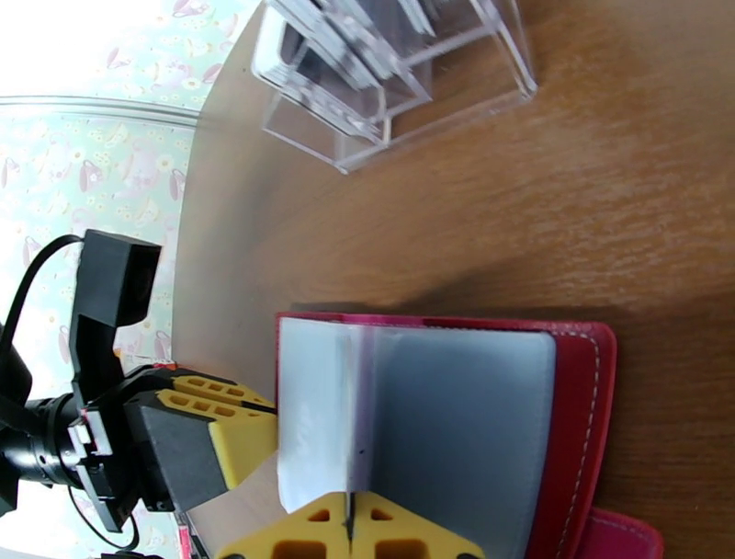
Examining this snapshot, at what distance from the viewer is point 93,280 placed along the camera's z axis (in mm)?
151

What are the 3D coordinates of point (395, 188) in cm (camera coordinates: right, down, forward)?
(1.2, -4.1, 13.5)

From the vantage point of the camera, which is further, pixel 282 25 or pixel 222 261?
pixel 222 261

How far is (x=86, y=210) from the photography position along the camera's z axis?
54.9 centimetres

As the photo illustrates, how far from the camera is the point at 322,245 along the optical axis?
17.6 centimetres

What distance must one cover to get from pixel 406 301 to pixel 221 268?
0.241 m

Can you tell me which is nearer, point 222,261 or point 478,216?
point 478,216

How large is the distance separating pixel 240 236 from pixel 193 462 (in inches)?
7.16

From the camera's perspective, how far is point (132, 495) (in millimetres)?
149

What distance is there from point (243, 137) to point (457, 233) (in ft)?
0.898

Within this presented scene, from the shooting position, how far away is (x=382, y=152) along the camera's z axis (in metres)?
0.142

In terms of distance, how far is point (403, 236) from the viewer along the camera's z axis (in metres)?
0.130

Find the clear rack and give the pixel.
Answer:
[386,83]

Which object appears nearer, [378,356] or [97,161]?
[378,356]

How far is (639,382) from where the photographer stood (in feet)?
0.205

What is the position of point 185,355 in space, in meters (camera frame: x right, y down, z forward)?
(-0.231, 0.068, 0.468)

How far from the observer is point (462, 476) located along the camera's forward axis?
0.088m

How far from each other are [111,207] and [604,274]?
2.409ft
